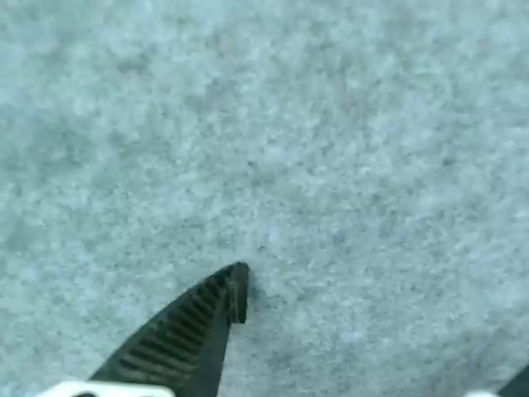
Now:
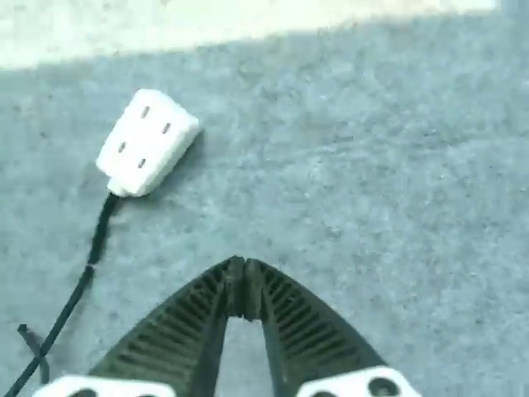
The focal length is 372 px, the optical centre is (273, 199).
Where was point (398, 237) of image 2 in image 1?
[267, 28]
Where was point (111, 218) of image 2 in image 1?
out of view
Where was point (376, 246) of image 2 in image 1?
[229, 56]
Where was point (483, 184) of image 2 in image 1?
out of view
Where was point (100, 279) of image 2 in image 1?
out of view
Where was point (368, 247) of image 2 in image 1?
[215, 64]
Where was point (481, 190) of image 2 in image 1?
out of view
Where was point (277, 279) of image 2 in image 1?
on the gripper
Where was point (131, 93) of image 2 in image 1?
out of view
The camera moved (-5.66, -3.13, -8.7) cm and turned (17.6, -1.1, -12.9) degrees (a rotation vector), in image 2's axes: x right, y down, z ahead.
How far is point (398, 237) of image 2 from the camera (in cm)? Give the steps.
In image 1: (267, 28)
Lens distortion: small
With the camera's turn undone = (267, 28) rotated by (-17.6, 1.1, 12.9) degrees = (297, 155)
Disparity in x = 297 - 398 = -101 px
Pixels from centre = 297 - 273 = 24 px
Depth = (focal length * move right - pixels from centre * move ahead) / disparity = (372 * (-5.66) - 24 * (-8.7)) / (-101) = (-2105.52 - (-208.8)) / (-101) = -1896.72 / (-101) = 18.8 cm
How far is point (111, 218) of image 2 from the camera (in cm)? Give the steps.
In image 1: out of view, so can't triangulate
Depth by eye ≈ 20.1 cm
